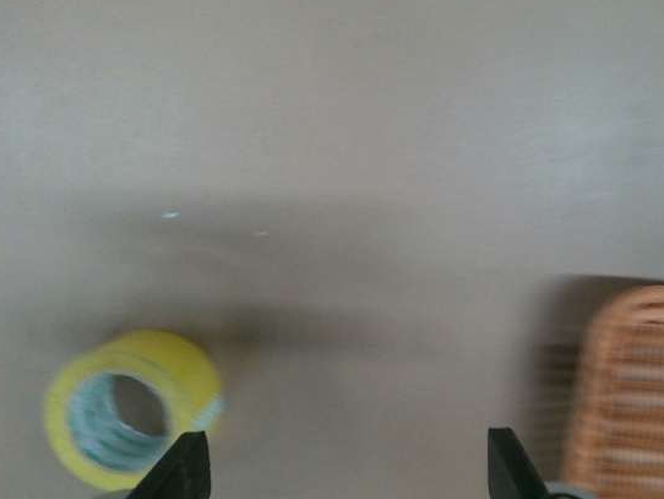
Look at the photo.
the tape from gripper fingertips (millimeters) = 250
